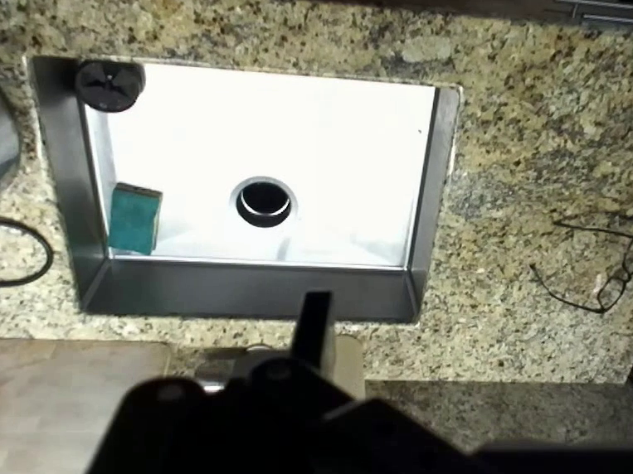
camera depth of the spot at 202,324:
96.1cm.
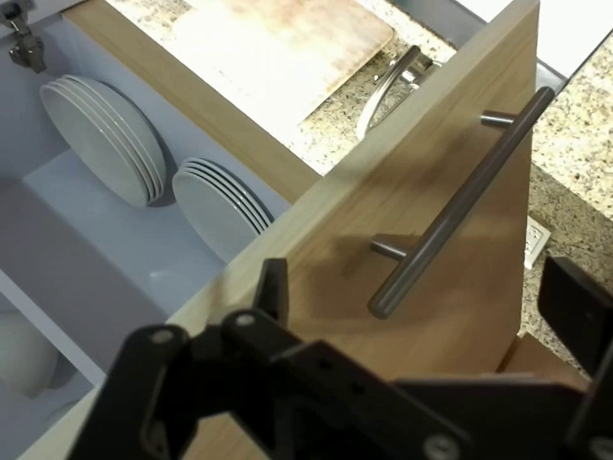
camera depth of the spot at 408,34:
110.3cm.
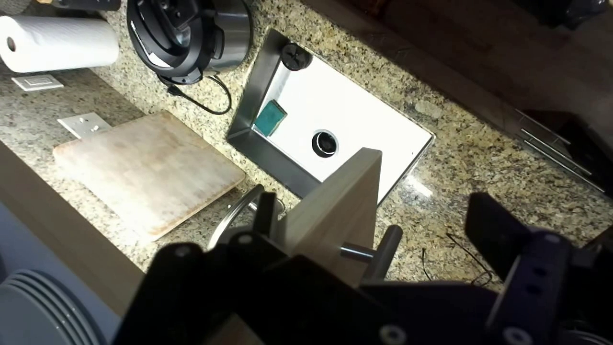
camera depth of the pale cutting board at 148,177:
96.4cm.
